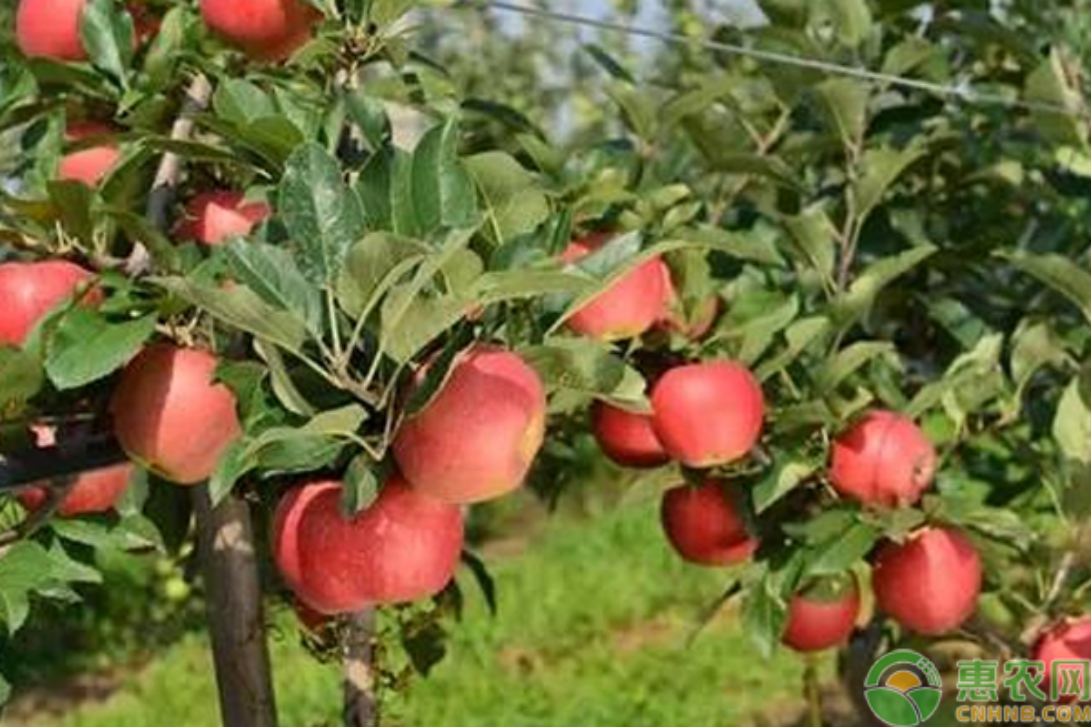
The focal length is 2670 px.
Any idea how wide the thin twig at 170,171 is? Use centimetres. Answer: 1.5 centimetres
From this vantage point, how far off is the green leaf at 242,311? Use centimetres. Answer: 143.7 centimetres
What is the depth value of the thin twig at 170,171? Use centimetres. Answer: 173.2 centimetres
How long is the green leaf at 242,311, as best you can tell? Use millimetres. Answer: 88 millimetres
